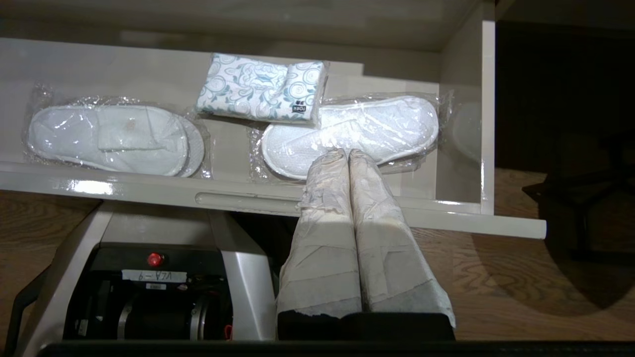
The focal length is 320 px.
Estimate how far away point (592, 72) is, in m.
0.964
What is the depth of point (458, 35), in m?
0.470
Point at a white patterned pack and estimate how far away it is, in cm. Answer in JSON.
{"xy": [254, 89], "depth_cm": 49.6}
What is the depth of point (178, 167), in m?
0.472
